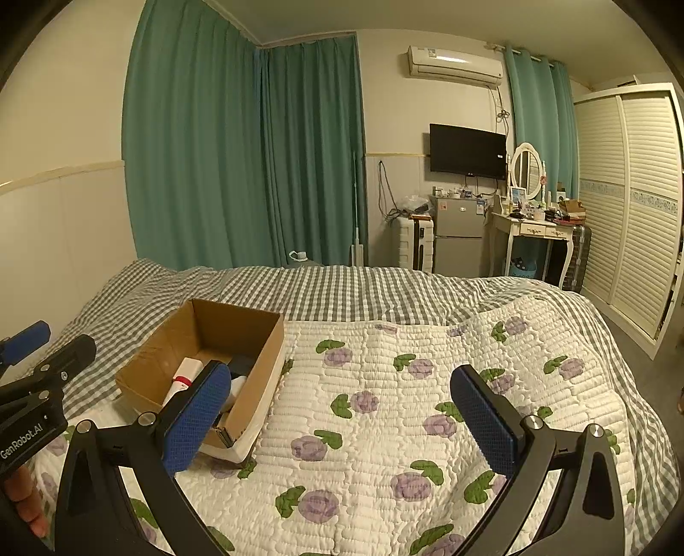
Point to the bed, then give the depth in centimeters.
(385,406), 35.9 cm
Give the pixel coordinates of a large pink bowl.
I can't answer that: there isn't a large pink bowl in the photo.
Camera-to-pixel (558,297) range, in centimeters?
From the lens, pixel (558,297) is about 39.4 cm away.
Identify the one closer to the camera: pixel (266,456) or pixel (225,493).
For pixel (266,456) versus pixel (225,493), closer to the camera is pixel (225,493).
